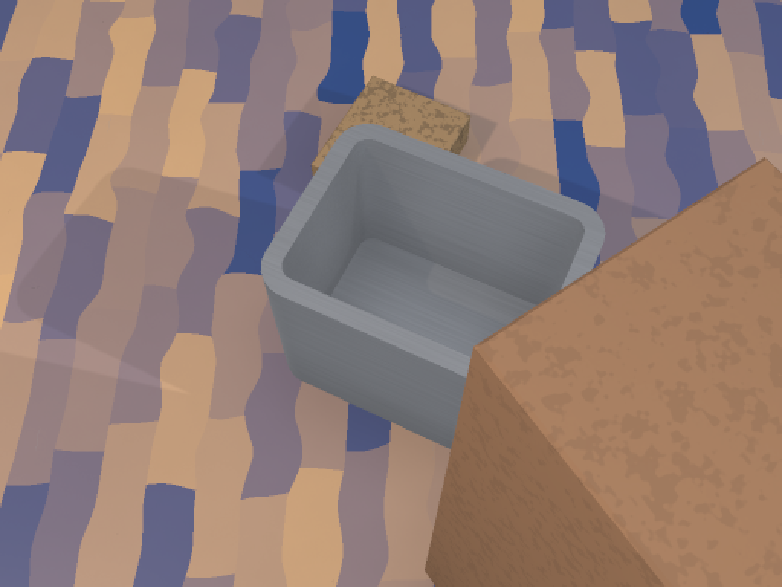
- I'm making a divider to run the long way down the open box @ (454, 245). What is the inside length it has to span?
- 0.104 m
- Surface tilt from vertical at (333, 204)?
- 0 degrees
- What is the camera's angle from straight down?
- 27 degrees
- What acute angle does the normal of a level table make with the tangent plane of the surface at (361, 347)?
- 0 degrees
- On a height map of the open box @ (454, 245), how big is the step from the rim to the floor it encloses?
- 0.082 m
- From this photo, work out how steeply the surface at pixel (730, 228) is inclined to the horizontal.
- 0 degrees
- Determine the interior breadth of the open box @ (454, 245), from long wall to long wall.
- 0.075 m
